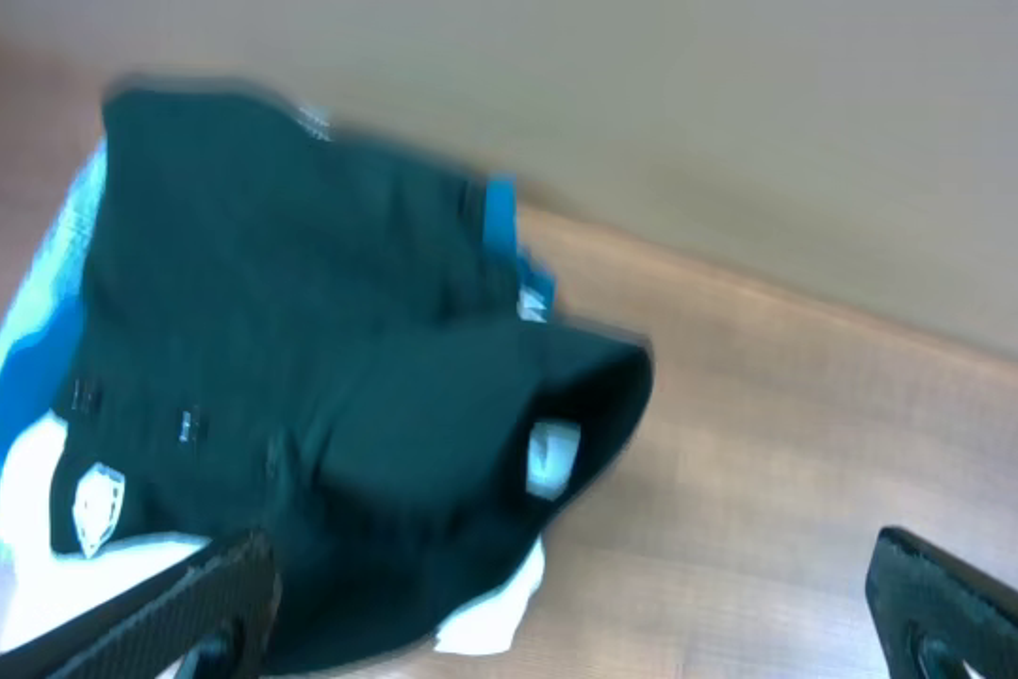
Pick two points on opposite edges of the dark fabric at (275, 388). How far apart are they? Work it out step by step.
Real size: about 20.1 cm
Endpoints: (88, 318), (570, 498)
Size in pixels = sqrt((570 - 88)^2 + (498 - 318)^2) = 515 px
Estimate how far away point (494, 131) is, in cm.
42.1
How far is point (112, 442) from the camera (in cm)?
21.8
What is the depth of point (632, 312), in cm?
46.5
